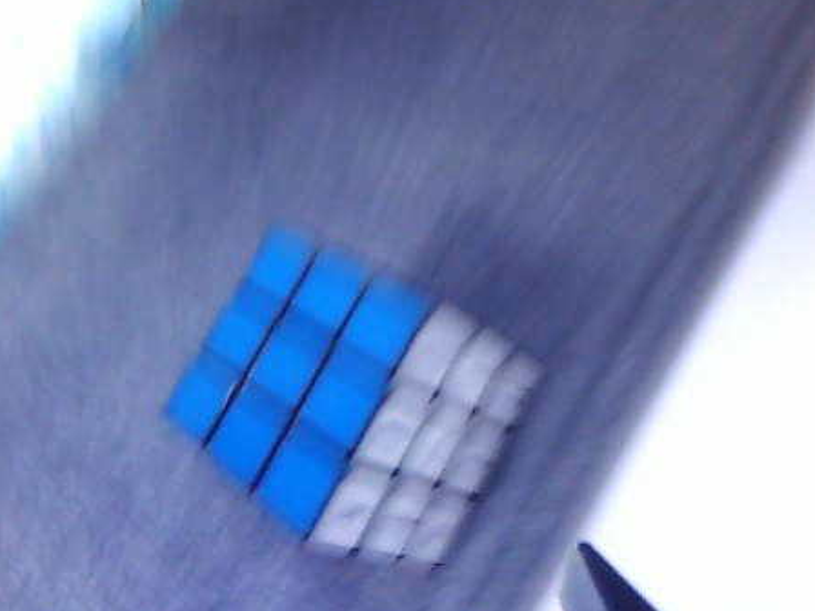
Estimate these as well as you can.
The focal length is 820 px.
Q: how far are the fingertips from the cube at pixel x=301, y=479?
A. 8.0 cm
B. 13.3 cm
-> A.
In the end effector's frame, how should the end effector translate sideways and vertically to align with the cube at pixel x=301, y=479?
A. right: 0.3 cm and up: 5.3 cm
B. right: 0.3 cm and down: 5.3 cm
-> B.
